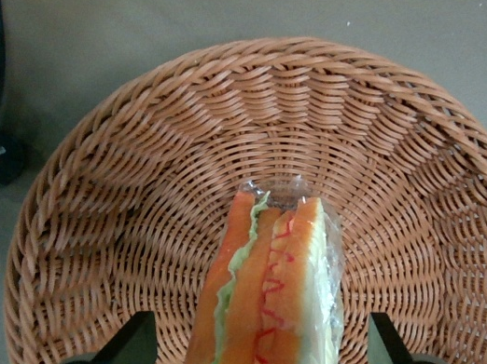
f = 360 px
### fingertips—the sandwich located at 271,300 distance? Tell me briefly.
Measured at the fingertips, my distance to the sandwich located at 271,300 is 2.9 centimetres.

